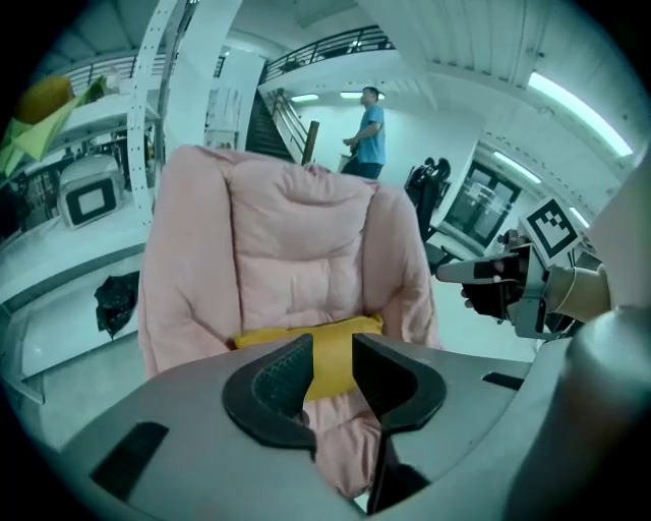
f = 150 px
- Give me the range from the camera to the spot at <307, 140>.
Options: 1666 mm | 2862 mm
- 2862 mm
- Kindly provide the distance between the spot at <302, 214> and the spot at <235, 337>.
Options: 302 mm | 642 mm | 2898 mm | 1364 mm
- 302 mm
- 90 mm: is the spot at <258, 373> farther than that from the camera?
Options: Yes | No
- No
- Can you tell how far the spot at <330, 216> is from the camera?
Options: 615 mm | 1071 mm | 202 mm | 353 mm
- 353 mm
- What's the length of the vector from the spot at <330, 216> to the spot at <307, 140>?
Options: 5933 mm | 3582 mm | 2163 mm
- 3582 mm
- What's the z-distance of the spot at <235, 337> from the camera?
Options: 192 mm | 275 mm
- 275 mm
